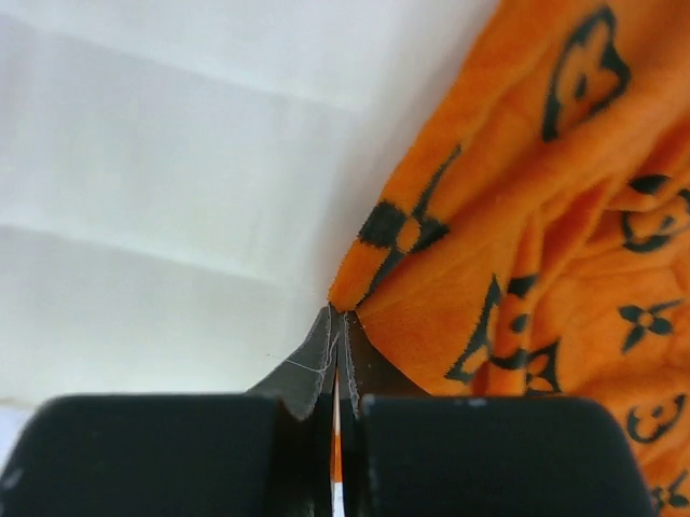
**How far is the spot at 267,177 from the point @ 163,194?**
3.8 cm

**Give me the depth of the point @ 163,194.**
15.3 cm

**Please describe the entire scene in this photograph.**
A dark two-fingered gripper at the bottom of the view has its tips at the edge of a crumpled orange cloth with a dark floral and emblem pattern. The cloth covers the right side of the view. A pale, lightly creased surface fills the left side.

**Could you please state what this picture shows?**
The picture shows a dark gripper with its fingertips at the edge of a patterned orange cloth beside a pale, creased surface.

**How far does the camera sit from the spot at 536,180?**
15.8 cm

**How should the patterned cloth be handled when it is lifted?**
Pinch an edge and lift gently.

